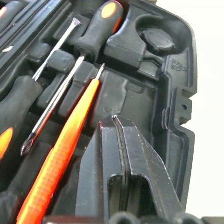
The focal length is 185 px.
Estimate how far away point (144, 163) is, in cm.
6.2
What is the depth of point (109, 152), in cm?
6.4
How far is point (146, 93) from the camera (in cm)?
16.5
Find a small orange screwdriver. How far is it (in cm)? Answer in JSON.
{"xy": [64, 161], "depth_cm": 10.4}
